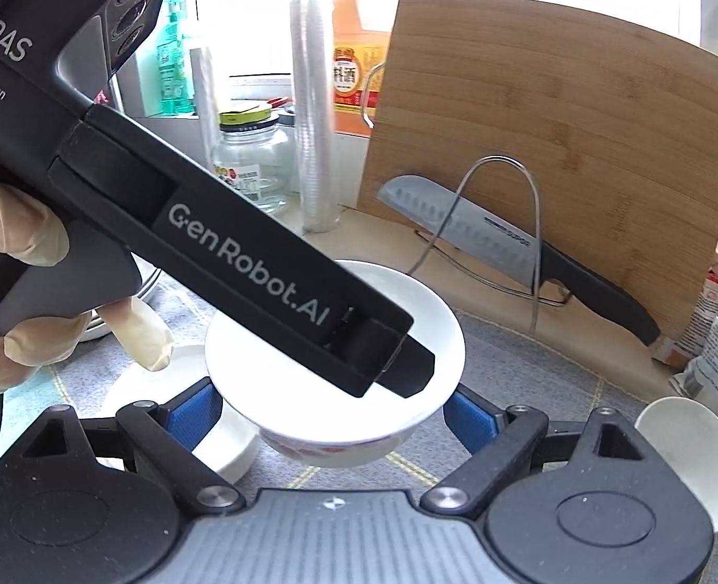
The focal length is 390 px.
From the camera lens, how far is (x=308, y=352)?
75 millimetres

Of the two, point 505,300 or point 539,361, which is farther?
point 505,300

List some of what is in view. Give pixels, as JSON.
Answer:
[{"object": "white bowl", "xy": [698, 458]}]

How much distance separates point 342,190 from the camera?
53.5 cm

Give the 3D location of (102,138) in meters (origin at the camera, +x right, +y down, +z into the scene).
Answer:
(-0.050, -0.031, 0.060)

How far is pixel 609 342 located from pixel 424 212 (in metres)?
0.227

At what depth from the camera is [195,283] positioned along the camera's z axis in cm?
6.7

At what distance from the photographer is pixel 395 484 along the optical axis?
0.229m

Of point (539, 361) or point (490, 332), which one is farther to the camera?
point (490, 332)

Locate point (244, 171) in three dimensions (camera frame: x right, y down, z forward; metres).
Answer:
(-0.150, -0.160, 0.480)

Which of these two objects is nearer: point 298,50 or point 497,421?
point 497,421

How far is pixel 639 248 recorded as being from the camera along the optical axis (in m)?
0.262

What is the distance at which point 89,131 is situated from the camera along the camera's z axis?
6.0cm

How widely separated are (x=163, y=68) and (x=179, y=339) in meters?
0.702

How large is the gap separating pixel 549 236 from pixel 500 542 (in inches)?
12.16

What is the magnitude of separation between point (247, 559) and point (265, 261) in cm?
5.0

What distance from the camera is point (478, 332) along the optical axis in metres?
0.340

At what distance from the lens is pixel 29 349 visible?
92 millimetres
